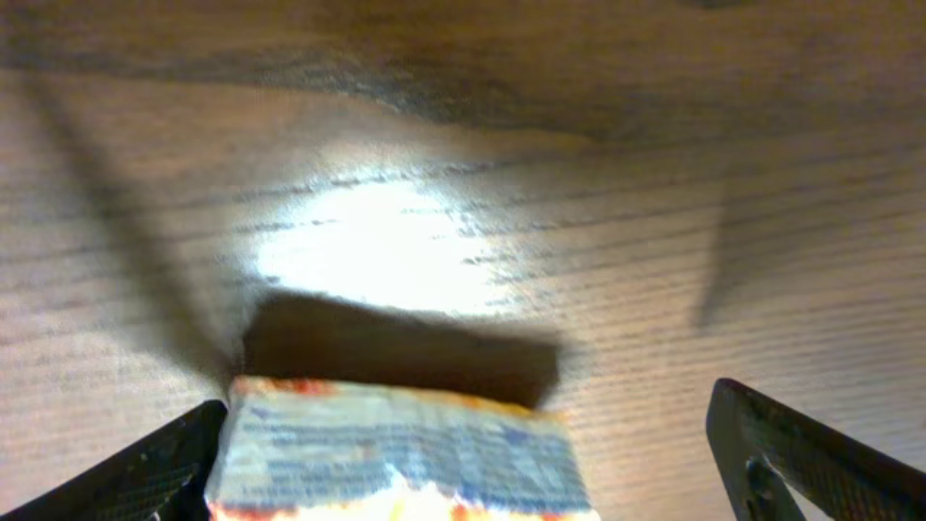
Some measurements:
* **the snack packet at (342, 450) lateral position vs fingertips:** left: 2.1 cm
